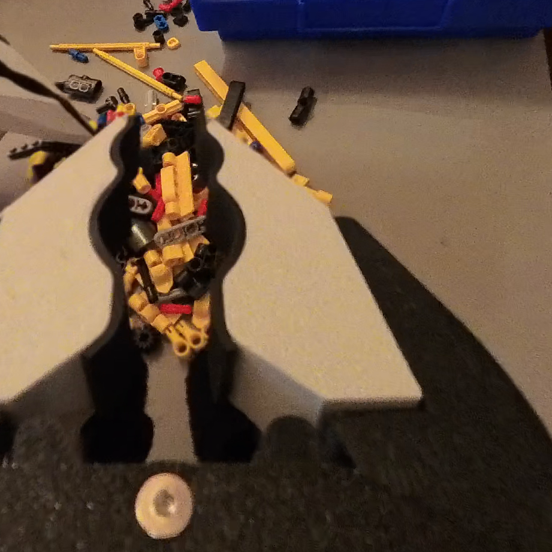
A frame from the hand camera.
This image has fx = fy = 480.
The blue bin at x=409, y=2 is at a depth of 25.1 cm.
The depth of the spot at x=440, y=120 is 27.9 cm.
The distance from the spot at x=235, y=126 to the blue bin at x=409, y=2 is 11.2 cm.
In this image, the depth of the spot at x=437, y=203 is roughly 26.2 cm.
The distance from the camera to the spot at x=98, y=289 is 7.7 cm.
